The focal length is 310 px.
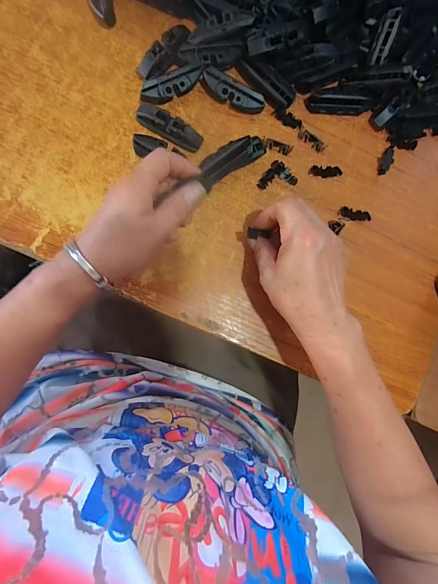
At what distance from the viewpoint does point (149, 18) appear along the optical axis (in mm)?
339

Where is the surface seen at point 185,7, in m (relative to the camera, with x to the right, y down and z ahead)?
(-0.036, -0.309, 0.335)

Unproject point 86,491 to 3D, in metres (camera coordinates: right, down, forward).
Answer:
(-0.079, 0.119, 0.183)

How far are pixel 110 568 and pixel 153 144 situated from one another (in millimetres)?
334

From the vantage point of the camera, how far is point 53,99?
1.050ft

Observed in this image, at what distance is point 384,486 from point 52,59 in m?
0.517

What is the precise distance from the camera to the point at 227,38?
12.72 inches

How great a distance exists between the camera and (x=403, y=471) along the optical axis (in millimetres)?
256

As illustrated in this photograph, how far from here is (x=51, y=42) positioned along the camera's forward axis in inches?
12.75

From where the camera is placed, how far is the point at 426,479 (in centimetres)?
26.0

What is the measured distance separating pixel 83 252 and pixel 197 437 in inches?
7.42

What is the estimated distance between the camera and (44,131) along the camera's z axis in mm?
317

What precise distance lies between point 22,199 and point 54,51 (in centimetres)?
16.0

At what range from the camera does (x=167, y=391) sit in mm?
379

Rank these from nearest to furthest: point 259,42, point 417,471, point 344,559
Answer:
point 344,559
point 417,471
point 259,42

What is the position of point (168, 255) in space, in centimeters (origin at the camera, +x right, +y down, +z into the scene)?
(-5.4, -3.9, 33.0)

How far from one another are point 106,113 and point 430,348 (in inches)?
17.79

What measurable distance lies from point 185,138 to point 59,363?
0.990 ft

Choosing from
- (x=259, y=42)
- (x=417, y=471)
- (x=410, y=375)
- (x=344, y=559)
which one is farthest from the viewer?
(x=410, y=375)

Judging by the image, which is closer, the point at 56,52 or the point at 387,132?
the point at 56,52

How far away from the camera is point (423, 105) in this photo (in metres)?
0.369

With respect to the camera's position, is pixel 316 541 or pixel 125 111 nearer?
pixel 316 541
